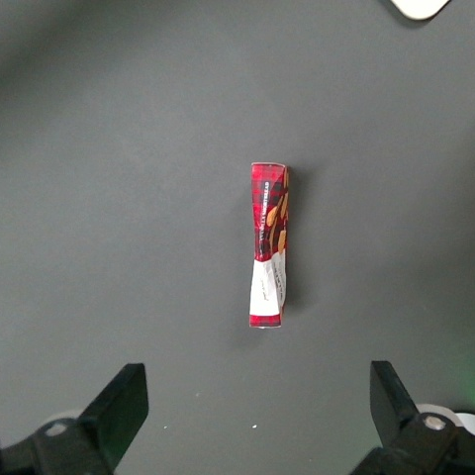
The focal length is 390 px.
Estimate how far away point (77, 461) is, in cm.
8.4
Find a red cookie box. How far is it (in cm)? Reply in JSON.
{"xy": [267, 246], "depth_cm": 48.4}
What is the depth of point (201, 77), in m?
0.55
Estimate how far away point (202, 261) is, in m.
0.60
